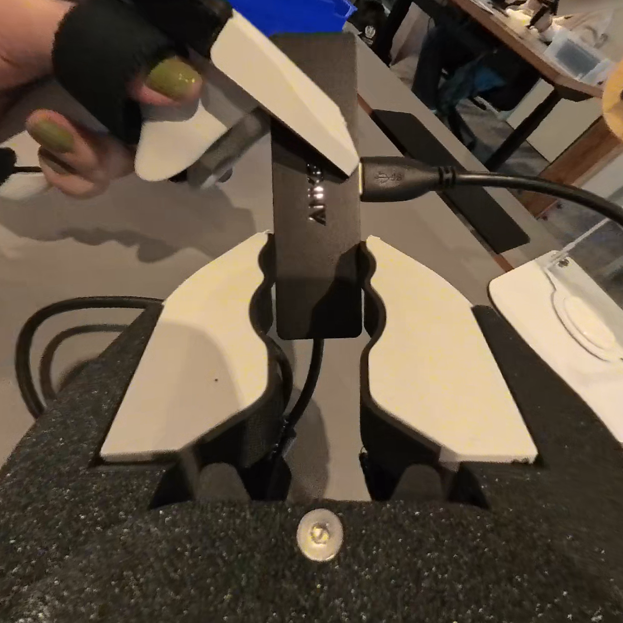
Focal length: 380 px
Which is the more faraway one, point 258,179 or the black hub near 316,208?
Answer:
point 258,179
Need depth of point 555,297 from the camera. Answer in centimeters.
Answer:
about 39.9 centimeters
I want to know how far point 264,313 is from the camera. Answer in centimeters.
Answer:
about 10.5 centimeters
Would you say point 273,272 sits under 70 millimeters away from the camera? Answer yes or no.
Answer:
no
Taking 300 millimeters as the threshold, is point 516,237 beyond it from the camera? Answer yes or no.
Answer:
yes
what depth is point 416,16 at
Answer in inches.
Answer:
about 86.0 inches
